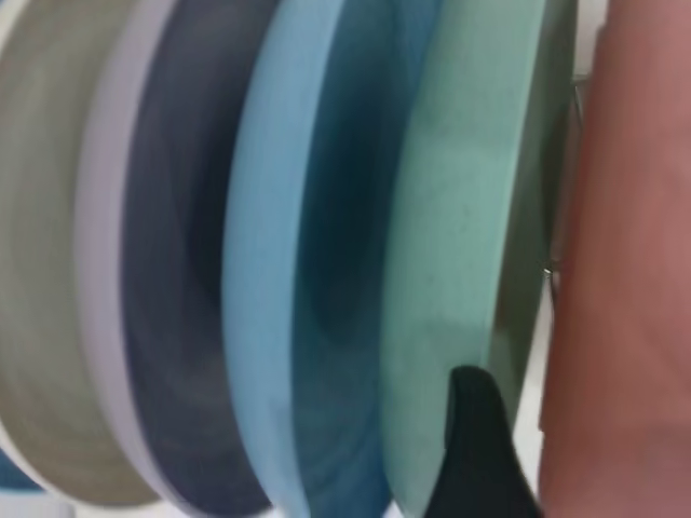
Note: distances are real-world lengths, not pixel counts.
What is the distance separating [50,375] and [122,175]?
0.335ft

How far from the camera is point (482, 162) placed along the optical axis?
0.401ft

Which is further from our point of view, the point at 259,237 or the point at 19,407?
the point at 19,407

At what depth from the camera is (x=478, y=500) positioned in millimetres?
85

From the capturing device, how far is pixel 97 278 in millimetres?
173

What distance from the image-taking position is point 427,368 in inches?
5.14

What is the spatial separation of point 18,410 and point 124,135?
0.102 meters

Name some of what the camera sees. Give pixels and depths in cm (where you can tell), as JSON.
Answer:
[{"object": "pink plate", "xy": [632, 271]}, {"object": "green plate", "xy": [464, 216], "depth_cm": 12.4}]

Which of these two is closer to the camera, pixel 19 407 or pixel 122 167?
pixel 122 167

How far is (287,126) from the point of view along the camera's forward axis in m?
0.140

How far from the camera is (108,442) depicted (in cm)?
24.5

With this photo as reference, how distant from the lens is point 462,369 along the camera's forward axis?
0.121 meters

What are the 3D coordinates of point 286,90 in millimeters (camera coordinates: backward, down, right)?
(-142, -38, -14)

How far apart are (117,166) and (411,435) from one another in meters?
0.100

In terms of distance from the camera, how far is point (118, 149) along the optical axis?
6.75 inches

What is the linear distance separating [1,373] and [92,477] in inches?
1.82

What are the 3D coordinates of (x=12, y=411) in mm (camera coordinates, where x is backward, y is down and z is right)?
(-209, 45, -107)

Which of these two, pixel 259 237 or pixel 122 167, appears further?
pixel 122 167
